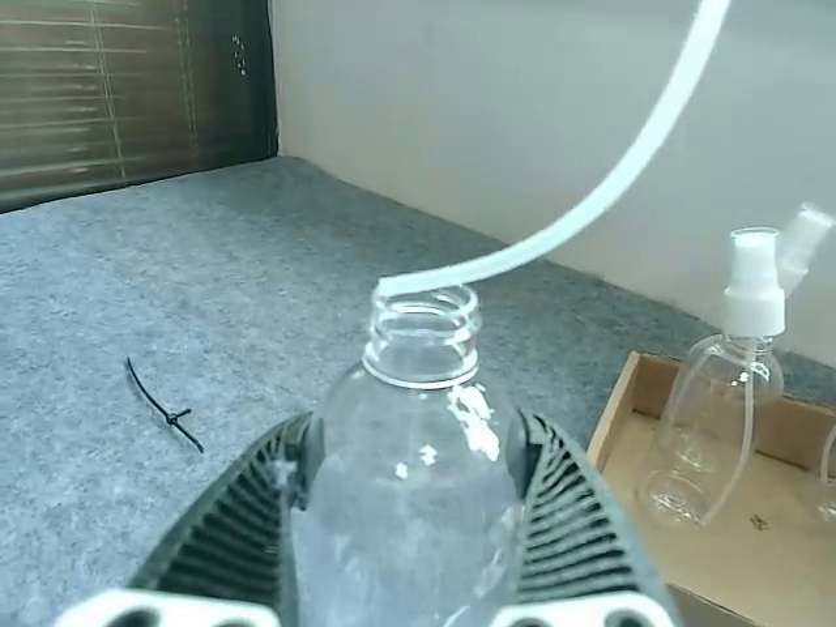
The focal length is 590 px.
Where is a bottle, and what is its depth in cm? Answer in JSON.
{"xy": [405, 528], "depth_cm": 10.5}
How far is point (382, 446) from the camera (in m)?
0.104
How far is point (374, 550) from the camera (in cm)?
10.6
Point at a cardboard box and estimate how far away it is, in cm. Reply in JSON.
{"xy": [759, 567], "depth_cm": 26.9}
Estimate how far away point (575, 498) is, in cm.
9.7
